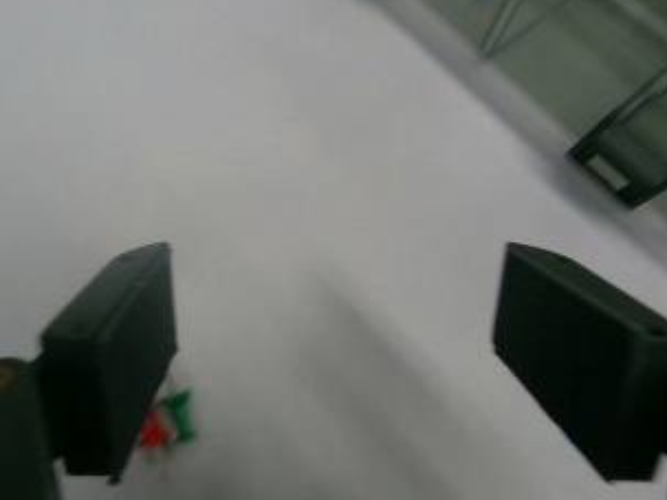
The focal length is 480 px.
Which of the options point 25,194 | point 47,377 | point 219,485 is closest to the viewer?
point 47,377

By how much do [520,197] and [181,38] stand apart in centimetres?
13.3

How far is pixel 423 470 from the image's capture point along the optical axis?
0.135 m

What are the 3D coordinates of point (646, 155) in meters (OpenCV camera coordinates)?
(0.087, -0.026, 0.141)

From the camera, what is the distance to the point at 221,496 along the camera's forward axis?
127 mm

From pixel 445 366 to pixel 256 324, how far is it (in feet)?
0.188

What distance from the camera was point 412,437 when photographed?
137 mm

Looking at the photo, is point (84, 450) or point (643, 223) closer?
point (84, 450)

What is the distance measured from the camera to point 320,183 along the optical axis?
159mm

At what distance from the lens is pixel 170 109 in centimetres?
16.3

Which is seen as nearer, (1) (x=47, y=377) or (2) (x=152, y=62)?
(1) (x=47, y=377)

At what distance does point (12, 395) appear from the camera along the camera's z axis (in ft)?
0.186

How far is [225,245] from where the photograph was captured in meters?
0.150

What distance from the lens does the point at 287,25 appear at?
0.584 ft

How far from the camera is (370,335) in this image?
14.5 centimetres

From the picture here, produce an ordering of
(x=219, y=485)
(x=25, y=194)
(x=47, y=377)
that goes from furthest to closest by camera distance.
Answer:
(x=25, y=194) > (x=219, y=485) > (x=47, y=377)

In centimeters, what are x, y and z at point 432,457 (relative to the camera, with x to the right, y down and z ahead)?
(2.7, 5.8, 13.6)

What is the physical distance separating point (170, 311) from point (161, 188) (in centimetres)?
7.4

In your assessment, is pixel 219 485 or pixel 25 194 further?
pixel 25 194

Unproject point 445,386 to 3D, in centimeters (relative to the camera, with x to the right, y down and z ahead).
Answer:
(3.2, 4.0, 14.2)

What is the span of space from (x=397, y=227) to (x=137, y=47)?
0.115 metres

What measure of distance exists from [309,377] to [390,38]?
0.126 m
